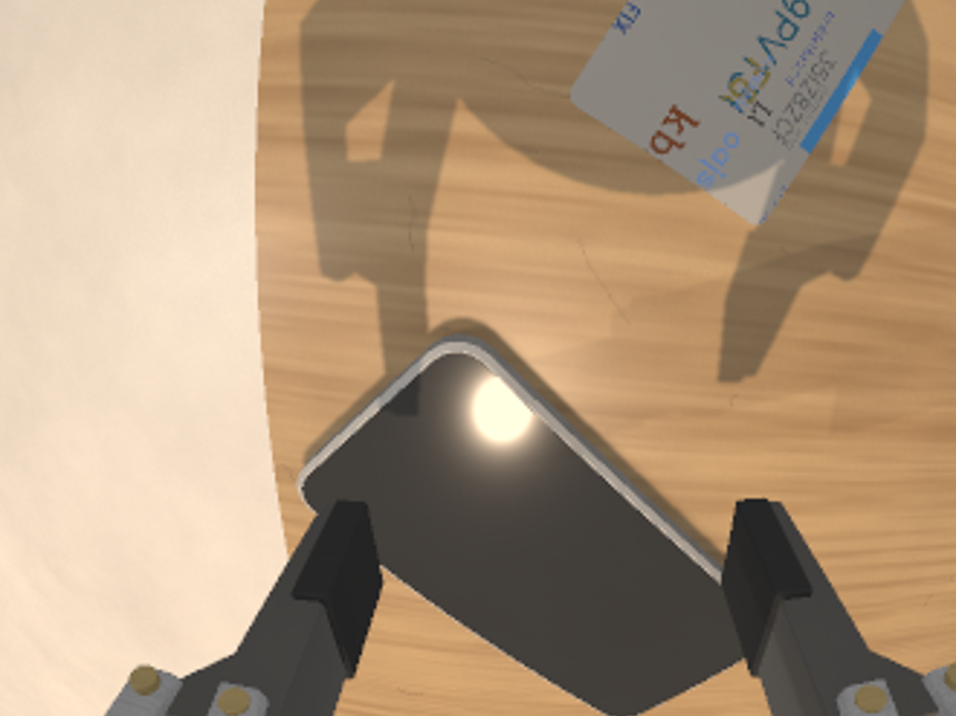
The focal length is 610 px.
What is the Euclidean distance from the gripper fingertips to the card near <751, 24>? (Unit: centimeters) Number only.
11.9
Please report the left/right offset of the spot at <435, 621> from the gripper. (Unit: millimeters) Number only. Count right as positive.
-37
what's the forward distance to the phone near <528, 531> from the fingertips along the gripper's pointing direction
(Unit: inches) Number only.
1.5
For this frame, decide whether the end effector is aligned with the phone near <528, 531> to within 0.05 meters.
Yes.
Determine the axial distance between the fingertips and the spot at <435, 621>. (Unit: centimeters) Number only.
4.7
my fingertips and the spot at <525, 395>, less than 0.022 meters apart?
No.
